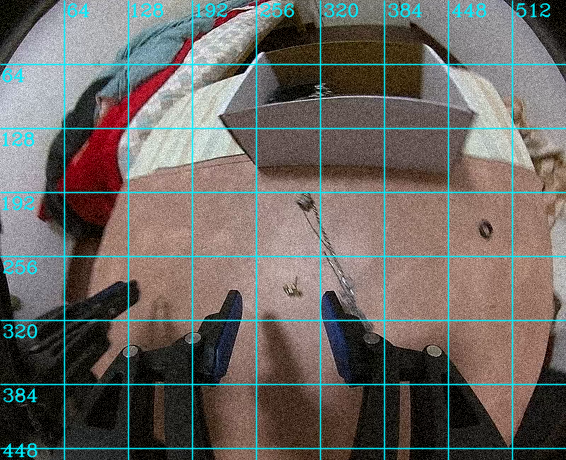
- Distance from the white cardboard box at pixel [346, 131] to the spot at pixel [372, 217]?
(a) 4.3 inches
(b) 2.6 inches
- b
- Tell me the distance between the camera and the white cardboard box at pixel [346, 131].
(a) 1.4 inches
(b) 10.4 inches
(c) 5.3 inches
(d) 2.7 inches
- c
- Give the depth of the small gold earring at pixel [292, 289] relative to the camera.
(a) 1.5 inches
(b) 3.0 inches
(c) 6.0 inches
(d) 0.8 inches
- c
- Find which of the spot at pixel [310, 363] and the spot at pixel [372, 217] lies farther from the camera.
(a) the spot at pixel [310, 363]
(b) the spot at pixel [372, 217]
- b
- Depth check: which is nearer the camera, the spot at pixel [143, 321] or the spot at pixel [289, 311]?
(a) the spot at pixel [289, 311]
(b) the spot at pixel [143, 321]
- a
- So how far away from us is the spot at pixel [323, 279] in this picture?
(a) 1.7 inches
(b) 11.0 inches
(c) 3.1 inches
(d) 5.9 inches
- d
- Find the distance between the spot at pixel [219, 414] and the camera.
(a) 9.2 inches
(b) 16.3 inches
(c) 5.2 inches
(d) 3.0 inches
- c
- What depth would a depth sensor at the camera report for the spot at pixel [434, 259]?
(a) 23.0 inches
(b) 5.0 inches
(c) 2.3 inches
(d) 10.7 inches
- b
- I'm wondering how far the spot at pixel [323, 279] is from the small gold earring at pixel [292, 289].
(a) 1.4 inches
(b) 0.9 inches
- b
